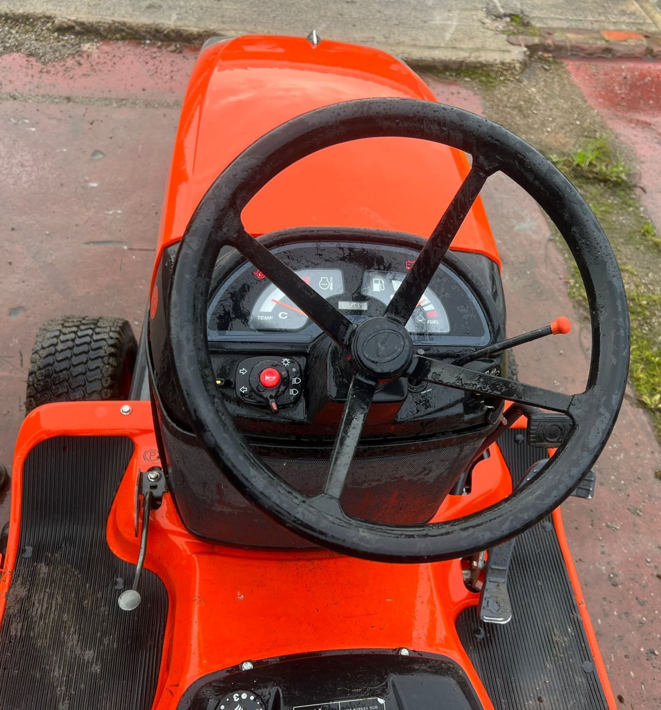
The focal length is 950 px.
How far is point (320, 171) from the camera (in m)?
1.14
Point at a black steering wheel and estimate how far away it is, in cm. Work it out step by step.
Position in the image: (392, 333)
Opposite edges: (239, 155), (555, 507)
Span in the image = sqrt((555 - 239)^2 + (507 - 155)^2) = 473 px
True span: about 37.9 cm
Distance = focal length * true span / span in the image = 950 * 37.9 / 473 = 76.1 cm
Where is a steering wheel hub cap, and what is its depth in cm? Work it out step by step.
Position in the image: (382, 348)
Opposite edges: (356, 328), (407, 366)
Span in the image = sqrt((407 - 356)^2 + (366 - 328)^2) = 64 px
True span: about 5.0 cm
Distance = focal length * true span / span in the image = 950 * 5.0 / 64 = 74.2 cm
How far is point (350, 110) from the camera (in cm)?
78.1
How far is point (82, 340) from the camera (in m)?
1.28
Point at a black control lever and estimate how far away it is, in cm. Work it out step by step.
Position in the image: (150, 503)
Opposite edges: (128, 610), (154, 468)
Span in the image = sqrt((154 - 128)^2 + (610 - 468)^2) = 144 px
True span: about 15.6 cm
Distance = focal length * true span / span in the image = 950 * 15.6 / 144 = 102.9 cm
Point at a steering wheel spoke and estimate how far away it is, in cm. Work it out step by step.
Position in the image: (490, 385)
Opposite edges: (413, 365), (571, 405)
Span in the image = sqrt((571 - 413)^2 + (405 - 365)^2) = 163 px
True span: about 13.2 cm
Distance = focal length * true span / span in the image = 950 * 13.2 / 163 = 76.9 cm
